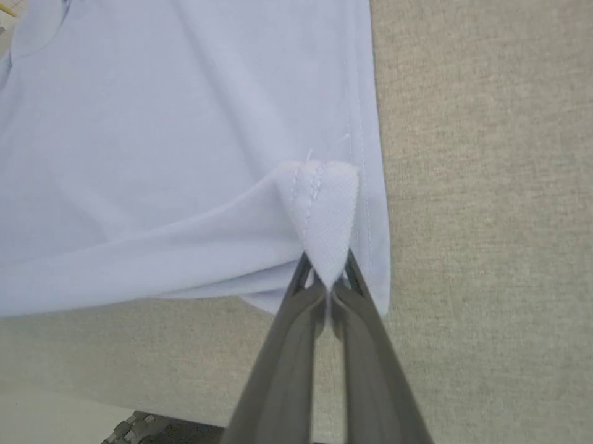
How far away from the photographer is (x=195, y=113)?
0.215 meters

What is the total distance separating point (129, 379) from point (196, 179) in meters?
0.168

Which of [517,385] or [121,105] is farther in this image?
[121,105]

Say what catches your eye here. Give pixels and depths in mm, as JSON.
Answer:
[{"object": "cloth", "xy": [168, 124], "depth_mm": 223}]

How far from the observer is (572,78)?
0.125 metres

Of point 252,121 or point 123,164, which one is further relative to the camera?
point 123,164

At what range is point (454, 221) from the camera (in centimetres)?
14.2

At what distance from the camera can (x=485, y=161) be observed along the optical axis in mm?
137

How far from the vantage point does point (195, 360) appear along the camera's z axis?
0.704 feet

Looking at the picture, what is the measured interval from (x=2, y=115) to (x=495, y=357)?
48.6 centimetres

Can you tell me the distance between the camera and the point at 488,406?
0.133 m

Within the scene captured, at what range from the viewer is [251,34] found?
0.201m

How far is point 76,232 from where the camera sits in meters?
0.245

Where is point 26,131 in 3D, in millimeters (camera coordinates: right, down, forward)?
(-262, -89, 301)

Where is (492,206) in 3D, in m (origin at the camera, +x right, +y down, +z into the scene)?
(0.092, -0.007, 0.135)

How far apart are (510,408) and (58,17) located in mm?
492

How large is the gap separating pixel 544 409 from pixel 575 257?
0.228 ft

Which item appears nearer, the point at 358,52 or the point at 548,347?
the point at 548,347
